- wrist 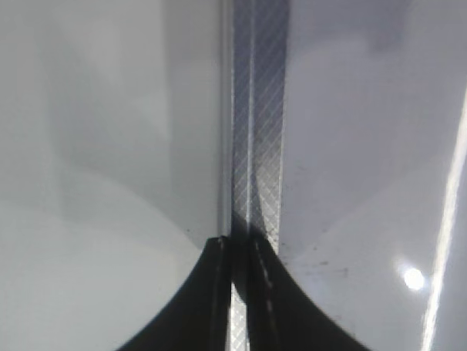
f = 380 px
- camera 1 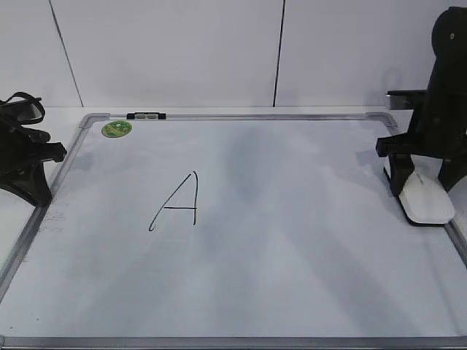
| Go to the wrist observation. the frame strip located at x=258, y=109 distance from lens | 12.6 cm. |
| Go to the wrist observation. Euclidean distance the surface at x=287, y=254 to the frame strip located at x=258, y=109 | 5.7 cm. |
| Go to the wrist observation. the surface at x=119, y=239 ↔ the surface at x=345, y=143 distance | 8.6 cm. |
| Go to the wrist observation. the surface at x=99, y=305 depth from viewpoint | 13.9 cm. |
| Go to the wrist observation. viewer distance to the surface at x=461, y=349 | 17.6 cm. |
